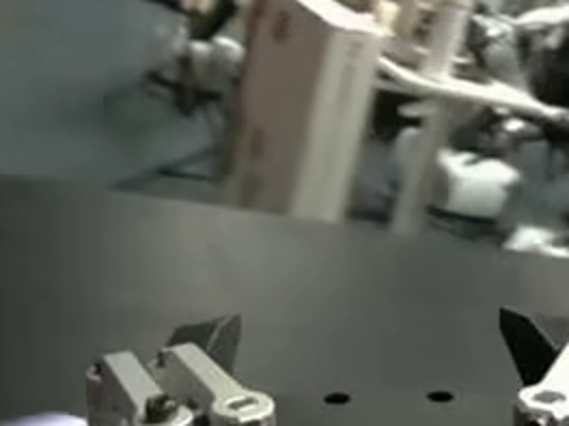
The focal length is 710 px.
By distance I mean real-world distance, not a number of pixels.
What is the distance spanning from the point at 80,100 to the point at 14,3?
180.0 cm

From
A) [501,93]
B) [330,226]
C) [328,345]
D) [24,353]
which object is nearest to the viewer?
[24,353]

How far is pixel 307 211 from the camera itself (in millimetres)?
1439

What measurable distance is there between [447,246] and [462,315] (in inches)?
5.13

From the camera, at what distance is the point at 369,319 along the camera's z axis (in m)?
0.533

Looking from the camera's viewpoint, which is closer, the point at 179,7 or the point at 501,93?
the point at 501,93

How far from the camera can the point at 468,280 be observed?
2.083 ft

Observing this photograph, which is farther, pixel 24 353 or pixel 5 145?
pixel 5 145

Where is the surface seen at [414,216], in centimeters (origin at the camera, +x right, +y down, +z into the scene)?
(31.8, 0.7, 170.2)

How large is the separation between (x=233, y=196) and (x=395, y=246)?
1343 mm

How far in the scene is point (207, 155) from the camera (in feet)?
9.623

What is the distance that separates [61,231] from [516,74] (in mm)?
2495

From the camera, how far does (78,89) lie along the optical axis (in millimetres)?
3417

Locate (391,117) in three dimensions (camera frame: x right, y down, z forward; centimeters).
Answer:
(50.9, -45.5, 331.4)

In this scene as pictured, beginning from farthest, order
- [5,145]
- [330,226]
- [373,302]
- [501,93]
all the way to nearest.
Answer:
[5,145] > [501,93] > [330,226] > [373,302]

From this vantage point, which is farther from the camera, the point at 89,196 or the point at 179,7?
the point at 179,7

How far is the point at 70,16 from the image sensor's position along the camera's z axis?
4.705m

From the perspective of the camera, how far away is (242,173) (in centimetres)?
189.1

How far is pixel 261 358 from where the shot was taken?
463 mm

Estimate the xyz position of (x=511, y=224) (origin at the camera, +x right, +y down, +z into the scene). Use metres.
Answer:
(1.020, 0.053, 3.106)

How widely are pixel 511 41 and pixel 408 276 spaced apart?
228.7 centimetres

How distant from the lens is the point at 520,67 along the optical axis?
2.709 meters

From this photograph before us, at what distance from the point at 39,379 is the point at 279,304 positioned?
7.03 inches
